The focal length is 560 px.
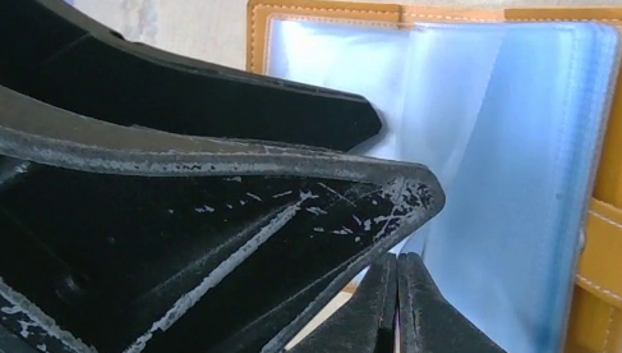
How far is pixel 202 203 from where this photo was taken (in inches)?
4.54

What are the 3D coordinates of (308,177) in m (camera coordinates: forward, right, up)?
(0.118, 0.000, 0.000)

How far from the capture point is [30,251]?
10.9cm

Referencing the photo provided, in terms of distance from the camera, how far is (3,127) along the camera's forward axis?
3.74 inches

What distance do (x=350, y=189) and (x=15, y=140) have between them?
2.42 inches

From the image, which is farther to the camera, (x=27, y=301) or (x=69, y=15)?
(x=69, y=15)

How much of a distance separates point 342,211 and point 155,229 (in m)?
0.04

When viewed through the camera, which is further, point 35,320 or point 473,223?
point 473,223

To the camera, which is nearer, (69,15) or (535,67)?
(535,67)

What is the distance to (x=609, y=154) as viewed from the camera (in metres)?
0.12

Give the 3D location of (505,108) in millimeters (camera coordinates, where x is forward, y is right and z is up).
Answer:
(141, 51, 18)

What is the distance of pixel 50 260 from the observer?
0.11m

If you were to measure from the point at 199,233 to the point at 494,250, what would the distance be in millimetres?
79

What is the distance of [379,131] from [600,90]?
81 mm

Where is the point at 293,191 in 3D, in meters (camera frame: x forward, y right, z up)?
(0.119, -0.003, -0.003)

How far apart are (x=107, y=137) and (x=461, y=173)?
0.10 metres

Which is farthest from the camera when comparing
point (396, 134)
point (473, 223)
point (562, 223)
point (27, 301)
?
point (396, 134)

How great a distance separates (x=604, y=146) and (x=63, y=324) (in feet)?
0.39

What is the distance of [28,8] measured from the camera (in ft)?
0.52

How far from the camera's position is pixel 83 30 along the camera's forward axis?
0.530 ft

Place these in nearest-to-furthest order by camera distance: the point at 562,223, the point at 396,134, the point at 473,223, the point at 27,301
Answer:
the point at 27,301, the point at 562,223, the point at 473,223, the point at 396,134

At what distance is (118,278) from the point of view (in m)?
0.12

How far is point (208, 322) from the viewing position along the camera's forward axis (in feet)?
0.40
